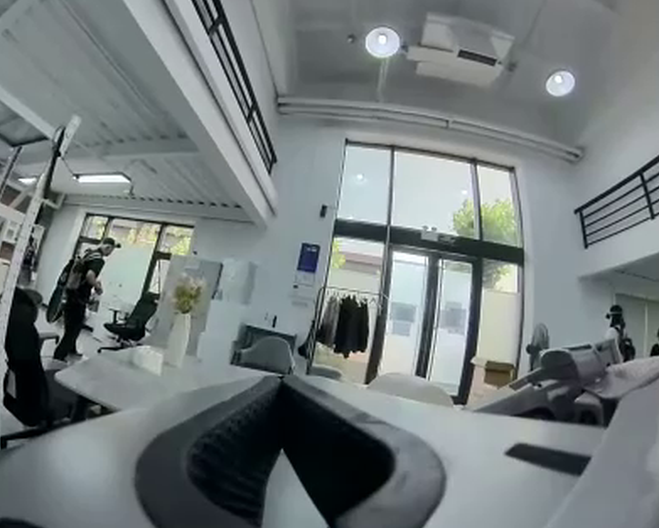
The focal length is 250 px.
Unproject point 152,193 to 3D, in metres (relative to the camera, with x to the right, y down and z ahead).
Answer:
(-3.191, -1.311, 3.848)

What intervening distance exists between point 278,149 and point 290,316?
120.44 inches

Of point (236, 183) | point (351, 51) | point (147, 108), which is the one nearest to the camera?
point (147, 108)

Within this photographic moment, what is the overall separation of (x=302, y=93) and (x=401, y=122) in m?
2.020

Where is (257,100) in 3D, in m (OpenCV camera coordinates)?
(-1.026, -2.523, 3.377)

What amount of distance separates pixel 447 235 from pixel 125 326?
5.559 metres

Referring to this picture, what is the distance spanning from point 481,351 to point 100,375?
4947mm

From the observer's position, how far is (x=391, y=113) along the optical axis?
4325 mm

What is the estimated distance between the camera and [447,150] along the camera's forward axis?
15.681ft

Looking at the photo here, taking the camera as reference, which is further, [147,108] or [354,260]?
[354,260]

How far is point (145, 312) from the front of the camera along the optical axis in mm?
3491

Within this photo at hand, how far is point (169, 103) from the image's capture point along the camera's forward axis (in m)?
1.512

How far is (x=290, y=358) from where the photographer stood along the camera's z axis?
2113mm

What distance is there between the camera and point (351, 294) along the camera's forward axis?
4064mm

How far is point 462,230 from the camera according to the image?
452.0 centimetres

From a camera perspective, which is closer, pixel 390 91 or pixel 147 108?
pixel 147 108

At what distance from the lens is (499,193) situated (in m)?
4.758

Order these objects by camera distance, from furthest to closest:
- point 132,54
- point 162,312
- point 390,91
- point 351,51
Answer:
point 390,91 > point 351,51 > point 162,312 > point 132,54

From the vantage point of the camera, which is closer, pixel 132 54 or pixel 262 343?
pixel 132 54

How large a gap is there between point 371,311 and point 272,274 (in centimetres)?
169.9

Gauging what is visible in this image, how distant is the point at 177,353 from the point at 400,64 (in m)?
5.349

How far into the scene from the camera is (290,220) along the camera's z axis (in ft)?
13.719

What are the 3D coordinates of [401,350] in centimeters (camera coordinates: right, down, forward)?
(119.0, 137.7, 406.8)
